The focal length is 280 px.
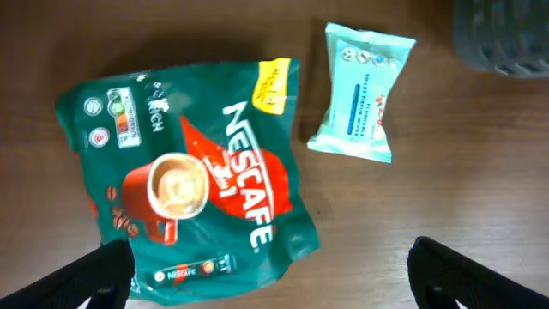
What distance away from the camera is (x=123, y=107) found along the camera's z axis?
0.225m

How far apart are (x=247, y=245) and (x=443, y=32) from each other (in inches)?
11.82

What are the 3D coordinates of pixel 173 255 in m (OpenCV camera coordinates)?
(-0.086, 0.084, 0.234)

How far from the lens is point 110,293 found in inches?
3.37

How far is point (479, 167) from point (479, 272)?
1.022 feet

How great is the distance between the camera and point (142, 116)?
22.8 centimetres

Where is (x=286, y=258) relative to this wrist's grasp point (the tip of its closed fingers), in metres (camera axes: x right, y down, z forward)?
(0.011, 0.063, 0.165)

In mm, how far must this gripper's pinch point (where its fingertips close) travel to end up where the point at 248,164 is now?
151

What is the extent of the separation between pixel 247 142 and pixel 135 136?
0.092m

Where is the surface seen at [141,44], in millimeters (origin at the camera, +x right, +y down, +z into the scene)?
(-138, -115, 286)

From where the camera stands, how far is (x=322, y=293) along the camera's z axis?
1.065 ft

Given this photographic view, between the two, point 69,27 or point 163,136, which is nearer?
point 163,136

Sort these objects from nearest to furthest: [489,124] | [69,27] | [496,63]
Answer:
1. [496,63]
2. [69,27]
3. [489,124]

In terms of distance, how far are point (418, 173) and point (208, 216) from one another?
0.234 meters

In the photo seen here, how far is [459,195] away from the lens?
320 mm

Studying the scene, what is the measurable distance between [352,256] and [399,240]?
0.058m

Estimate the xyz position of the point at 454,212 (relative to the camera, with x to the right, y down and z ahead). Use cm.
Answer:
(20.8, 6.6, 32.2)

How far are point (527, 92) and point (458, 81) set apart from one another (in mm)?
82

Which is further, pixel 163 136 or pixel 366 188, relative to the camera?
pixel 366 188

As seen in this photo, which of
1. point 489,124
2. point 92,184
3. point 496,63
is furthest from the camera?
point 489,124

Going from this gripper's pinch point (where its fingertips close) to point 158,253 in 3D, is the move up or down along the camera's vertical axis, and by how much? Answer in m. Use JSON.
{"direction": "down", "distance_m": 0.048}

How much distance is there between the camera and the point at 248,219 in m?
0.244

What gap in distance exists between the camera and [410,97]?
0.305m

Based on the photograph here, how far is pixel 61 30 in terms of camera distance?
0.281m

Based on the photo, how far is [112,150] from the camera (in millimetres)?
226

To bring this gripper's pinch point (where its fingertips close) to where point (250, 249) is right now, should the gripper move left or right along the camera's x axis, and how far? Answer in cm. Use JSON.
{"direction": "left", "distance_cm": 2.1}

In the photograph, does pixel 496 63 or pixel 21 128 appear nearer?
pixel 496 63
